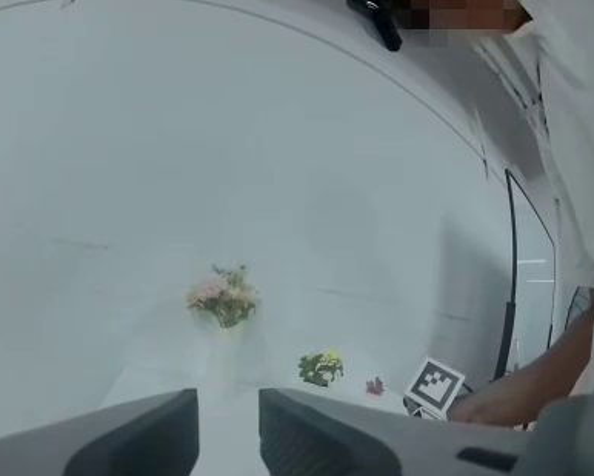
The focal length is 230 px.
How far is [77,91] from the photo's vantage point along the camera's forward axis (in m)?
0.420

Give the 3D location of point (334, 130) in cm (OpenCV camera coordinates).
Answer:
(14.4, -38.2, 82.3)

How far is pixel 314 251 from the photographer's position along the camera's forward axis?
27.38 inches

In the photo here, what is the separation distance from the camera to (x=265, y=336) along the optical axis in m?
0.580

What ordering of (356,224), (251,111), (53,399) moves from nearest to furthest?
1. (53,399)
2. (251,111)
3. (356,224)

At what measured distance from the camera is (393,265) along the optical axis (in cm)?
85.4

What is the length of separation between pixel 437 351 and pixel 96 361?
1.307m

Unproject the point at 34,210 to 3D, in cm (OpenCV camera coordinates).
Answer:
(-61.7, -10.0, 32.9)

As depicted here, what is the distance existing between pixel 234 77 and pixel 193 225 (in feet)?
1.717

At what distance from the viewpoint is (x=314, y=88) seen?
0.825m

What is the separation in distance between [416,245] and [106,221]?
3.487 feet

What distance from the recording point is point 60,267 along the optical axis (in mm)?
349

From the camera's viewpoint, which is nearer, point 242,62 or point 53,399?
point 53,399

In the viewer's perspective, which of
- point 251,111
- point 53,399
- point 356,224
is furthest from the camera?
point 356,224

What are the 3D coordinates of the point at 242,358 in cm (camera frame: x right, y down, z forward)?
(-13.2, 31.6, 53.9)

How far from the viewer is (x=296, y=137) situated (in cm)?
73.6

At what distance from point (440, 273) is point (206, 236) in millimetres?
1006

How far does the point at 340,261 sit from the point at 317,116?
503mm

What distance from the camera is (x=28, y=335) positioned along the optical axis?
0.268m

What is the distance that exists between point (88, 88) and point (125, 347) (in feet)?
2.453

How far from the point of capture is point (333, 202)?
759 millimetres

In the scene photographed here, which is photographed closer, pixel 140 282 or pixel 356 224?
pixel 140 282

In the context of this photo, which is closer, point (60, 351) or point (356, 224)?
point (60, 351)
